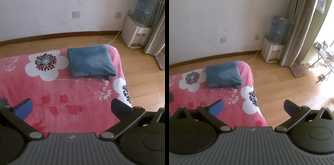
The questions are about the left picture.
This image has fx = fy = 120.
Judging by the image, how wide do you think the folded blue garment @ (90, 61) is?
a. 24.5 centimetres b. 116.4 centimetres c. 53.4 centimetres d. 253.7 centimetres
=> a.
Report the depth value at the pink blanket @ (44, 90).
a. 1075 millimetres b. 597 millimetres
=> b.
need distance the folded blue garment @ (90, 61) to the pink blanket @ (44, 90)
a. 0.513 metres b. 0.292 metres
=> b.
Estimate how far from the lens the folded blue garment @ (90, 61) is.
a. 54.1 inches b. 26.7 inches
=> b.
